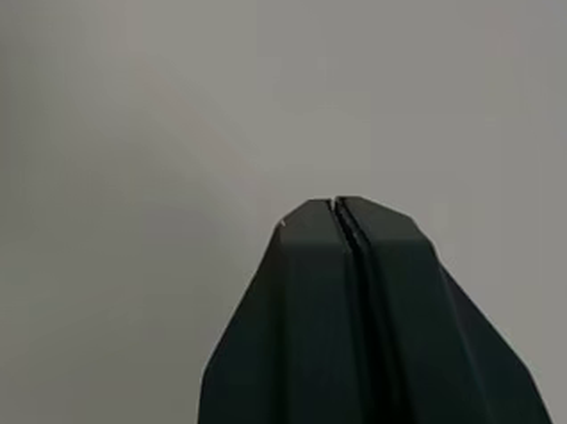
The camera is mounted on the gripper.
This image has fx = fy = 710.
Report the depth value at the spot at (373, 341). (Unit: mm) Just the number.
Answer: 69
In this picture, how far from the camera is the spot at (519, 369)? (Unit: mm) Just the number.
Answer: 68
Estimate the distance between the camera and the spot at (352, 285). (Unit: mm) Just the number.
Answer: 74
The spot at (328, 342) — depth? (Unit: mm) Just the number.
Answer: 67
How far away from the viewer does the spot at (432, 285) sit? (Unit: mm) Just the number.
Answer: 72
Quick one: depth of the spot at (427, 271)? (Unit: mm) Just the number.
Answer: 73
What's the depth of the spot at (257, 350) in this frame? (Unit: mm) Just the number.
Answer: 68
